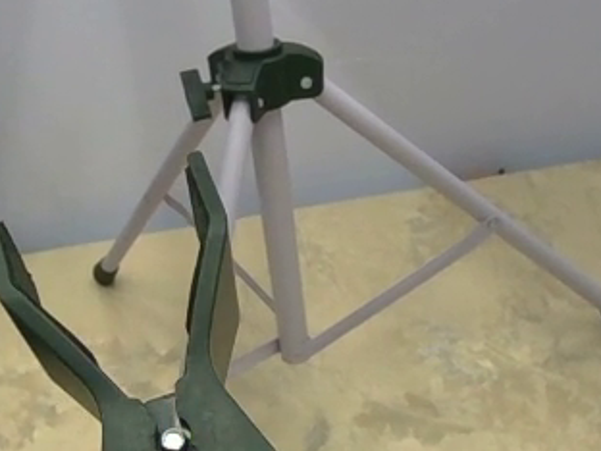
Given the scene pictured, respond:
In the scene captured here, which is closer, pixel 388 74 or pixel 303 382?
pixel 303 382

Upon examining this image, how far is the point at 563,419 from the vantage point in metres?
0.530

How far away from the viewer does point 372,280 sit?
0.676 metres

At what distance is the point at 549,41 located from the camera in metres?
0.763

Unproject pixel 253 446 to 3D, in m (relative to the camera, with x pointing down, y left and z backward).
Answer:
(0.032, 0.007, -0.120)

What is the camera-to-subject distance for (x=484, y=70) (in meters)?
0.768

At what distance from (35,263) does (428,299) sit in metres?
0.353

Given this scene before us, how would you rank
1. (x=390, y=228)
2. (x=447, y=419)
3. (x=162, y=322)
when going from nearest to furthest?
(x=447, y=419)
(x=162, y=322)
(x=390, y=228)

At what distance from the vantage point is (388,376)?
1.899 ft

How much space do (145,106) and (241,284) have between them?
18.6cm

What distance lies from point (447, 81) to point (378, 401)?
333 mm

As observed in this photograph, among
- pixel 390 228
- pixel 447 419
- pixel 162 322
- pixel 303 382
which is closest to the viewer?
pixel 447 419

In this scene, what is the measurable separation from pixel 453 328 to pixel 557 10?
312 millimetres

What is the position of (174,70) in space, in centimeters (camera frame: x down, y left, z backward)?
(-13.3, 11.1, -72.7)

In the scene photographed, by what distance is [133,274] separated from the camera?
717mm

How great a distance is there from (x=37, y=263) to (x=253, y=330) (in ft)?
0.774

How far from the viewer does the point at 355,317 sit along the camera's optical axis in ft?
1.705

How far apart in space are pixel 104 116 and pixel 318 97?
0.343 m

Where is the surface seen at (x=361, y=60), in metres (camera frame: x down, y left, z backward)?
(-0.142, -0.051, -0.748)

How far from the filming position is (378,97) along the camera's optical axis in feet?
2.515

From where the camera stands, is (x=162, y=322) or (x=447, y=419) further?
(x=162, y=322)

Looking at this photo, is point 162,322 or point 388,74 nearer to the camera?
point 162,322

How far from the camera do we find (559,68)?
2.554 ft
